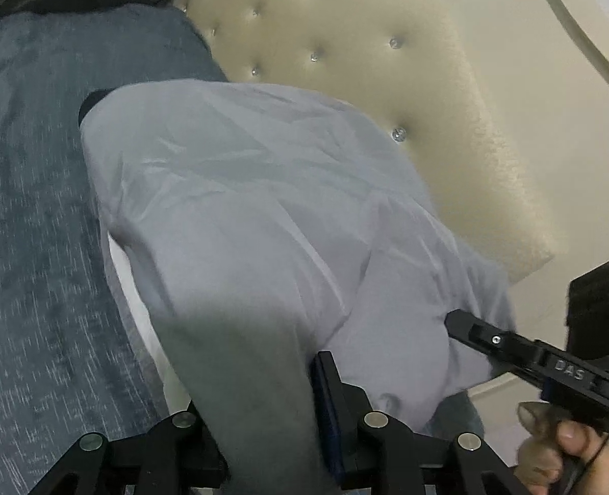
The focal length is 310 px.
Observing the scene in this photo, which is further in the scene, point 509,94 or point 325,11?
point 325,11

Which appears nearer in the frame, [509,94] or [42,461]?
[42,461]

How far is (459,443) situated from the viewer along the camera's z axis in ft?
0.196

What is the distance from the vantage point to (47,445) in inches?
4.81

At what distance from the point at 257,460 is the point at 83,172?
32.9 cm

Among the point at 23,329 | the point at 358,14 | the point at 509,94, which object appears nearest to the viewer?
the point at 23,329

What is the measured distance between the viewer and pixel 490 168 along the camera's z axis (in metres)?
0.336

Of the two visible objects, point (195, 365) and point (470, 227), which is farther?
point (470, 227)

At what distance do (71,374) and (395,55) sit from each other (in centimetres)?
51.0

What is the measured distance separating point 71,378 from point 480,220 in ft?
1.474

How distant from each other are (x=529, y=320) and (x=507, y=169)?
0.195m

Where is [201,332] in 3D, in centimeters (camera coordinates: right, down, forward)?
(-2.7, 2.2, 7.9)

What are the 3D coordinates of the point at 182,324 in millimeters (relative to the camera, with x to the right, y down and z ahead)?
(-33, 20, 78)

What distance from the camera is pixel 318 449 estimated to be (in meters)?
0.073

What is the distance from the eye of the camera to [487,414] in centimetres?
37.1

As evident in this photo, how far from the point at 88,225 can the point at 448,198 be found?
409 millimetres

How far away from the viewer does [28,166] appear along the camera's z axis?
0.753ft

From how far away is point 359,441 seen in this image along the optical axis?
0.212 ft

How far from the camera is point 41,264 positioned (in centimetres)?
19.2

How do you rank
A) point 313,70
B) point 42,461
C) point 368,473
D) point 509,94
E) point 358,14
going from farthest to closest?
point 313,70, point 358,14, point 509,94, point 42,461, point 368,473

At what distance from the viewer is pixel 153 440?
0.184ft

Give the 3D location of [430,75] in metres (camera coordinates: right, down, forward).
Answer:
(0.171, -0.232, 0.354)

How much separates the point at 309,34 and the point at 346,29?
69 millimetres
